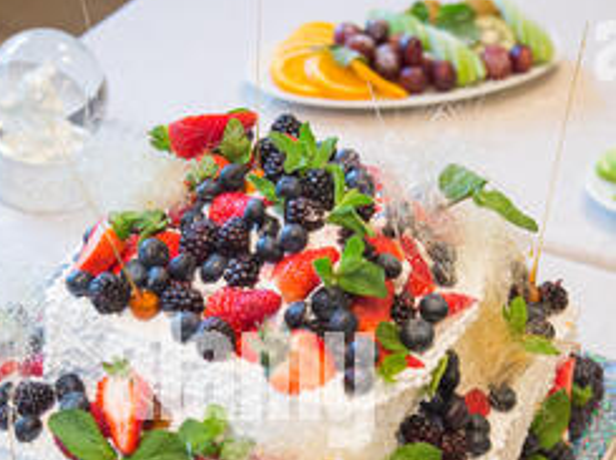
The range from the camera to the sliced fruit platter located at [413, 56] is 167 centimeters.
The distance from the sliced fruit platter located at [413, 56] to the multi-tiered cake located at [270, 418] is 62 centimeters.
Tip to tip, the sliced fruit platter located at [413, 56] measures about 23 centimeters.
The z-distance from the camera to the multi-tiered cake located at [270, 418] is 113 centimeters.
